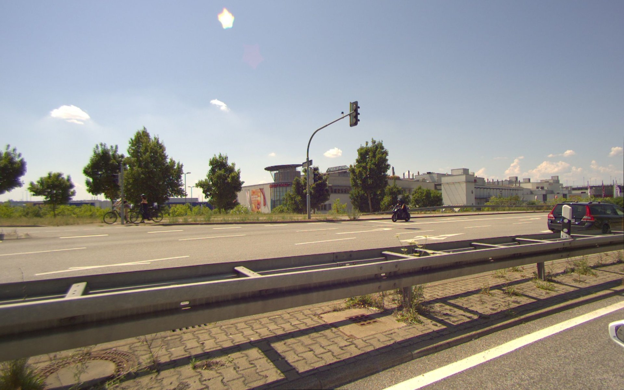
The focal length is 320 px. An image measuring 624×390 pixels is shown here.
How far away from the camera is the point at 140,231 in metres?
12.9

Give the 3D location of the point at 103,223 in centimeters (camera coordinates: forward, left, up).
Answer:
(1730, 1143, -136)

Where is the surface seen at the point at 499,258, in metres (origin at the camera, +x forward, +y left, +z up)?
(4.47, -2.58, -0.83)

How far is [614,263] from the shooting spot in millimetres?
6953

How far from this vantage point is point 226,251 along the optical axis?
8429 mm

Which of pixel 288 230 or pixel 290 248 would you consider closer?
pixel 290 248

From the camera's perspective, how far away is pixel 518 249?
4.80 meters

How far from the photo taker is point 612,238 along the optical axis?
21.4 feet

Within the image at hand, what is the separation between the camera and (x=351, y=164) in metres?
36.1

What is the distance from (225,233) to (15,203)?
7616cm

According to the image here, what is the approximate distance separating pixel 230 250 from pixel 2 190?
4295cm

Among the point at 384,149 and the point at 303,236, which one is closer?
the point at 303,236

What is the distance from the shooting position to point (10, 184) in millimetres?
35275

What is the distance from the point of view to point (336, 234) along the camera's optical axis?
1269 centimetres

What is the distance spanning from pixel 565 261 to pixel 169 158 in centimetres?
3152

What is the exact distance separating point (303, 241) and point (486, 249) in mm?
6911

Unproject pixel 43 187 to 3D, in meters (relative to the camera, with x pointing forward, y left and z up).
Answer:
(42.92, 36.35, 1.25)

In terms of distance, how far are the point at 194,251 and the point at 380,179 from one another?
91.9 ft

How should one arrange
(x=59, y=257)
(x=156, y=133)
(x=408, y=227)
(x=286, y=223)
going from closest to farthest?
(x=59, y=257) → (x=408, y=227) → (x=286, y=223) → (x=156, y=133)

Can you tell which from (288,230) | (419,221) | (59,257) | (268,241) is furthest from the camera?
(419,221)

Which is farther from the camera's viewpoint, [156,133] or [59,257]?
[156,133]

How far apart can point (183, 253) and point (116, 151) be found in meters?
35.4

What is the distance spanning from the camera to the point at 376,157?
33782 mm
